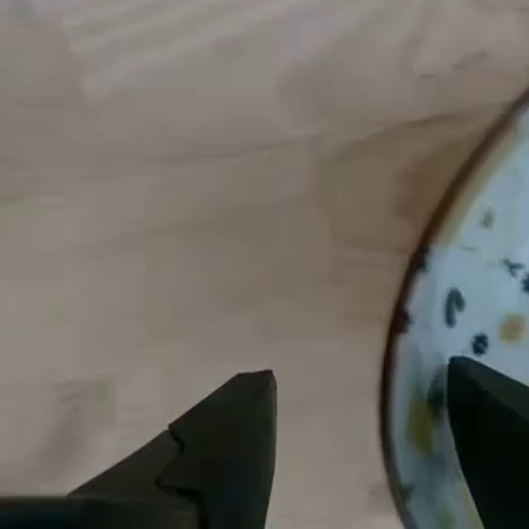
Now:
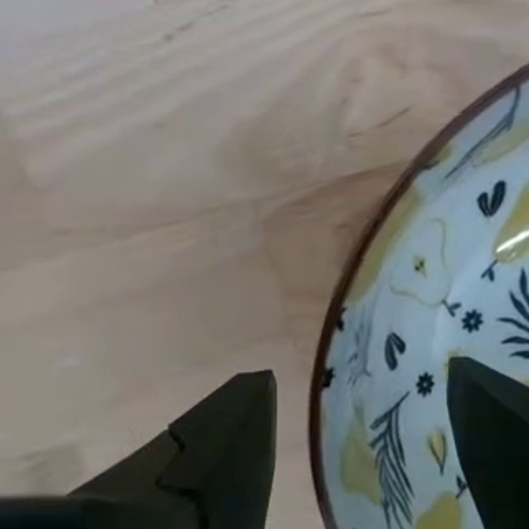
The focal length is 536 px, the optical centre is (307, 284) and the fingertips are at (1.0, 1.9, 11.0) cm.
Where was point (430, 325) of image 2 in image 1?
[491, 285]
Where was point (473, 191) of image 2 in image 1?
out of view
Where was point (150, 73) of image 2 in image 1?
out of view
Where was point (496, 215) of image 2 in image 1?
out of view
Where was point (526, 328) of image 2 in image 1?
out of view
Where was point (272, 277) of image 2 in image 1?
[328, 221]
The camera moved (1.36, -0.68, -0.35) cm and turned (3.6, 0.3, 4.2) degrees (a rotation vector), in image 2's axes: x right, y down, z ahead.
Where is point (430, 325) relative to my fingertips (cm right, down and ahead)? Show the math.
In image 1: (491, 285)
Lens distortion: small
With the camera's turn undone = (491, 285) rotated by (-3.6, -0.3, -4.2) degrees = (489, 305)
Parallax in x = 489 - 430 = 59 px
Pixels from centre = 489 - 307 = 182 px
Depth = (focal length · move right - pixels from centre · move ahead) / parallax = (536 · 1.36 - 182 · (-0.35)) / 59 = (728.96 - (-63.7)) / 59 = 792.66 / 59 = 13.4 cm
Right of the camera = (x - centre x) · depth / focal length = (430 - 307) · 13.4 / 536 = 3.1 cm
Down from the camera = (y - centre y) · depth / focal length = (325 - 284) · 13.4 / 536 = 1.0 cm
From the fingertips = (right, down, depth) - fingertips = (3.1, 1.0, 13.4) - (1.0, 1.9, 11.0) = (2.1, -0.9, 2.4) cm
Between the fingers? no
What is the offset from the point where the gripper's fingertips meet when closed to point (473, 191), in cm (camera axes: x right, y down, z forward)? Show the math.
In image 1: out of view, so can't triangulate
Depth by eye ≈ 11.7 cm
Right of the camera = (x - centre x) · depth / focal length = (473 - 307) · 11.7 / 536 = 3.6 cm
Down from the camera = (y - centre y) · depth / focal length = (191 - 284) · 11.7 / 536 = -2.0 cm
From the fingertips = (right, down, depth) - fingertips = (3.6, -2.0, 11.7) - (1.0, 1.9, 11.0) = (2.6, -3.9, 0.7) cm
Between the fingers? no
